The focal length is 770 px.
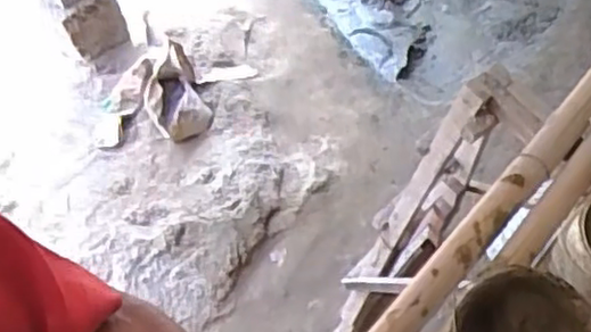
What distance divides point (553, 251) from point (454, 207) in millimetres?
1405

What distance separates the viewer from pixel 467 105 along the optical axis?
173.9cm

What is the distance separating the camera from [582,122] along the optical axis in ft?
5.383

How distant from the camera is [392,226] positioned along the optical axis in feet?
7.781

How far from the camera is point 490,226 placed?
1.496 m

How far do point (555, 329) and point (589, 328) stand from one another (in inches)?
2.47

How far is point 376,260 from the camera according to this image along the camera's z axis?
99.03 inches

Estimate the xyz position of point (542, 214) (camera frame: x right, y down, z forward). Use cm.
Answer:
(50.5, 9.9, 153.2)

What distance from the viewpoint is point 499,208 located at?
1500mm

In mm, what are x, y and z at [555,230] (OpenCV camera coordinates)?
(514, 128, 1485)

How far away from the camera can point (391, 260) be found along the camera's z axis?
2.484 metres

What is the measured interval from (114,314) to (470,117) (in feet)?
4.910

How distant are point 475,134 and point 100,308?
153.7 cm

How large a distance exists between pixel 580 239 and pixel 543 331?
17.1 centimetres

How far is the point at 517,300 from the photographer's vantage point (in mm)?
1299

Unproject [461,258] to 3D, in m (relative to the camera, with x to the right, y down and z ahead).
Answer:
(0.320, 0.178, 1.459)

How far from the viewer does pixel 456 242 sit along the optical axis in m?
1.453

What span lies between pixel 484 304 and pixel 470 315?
3.1 cm
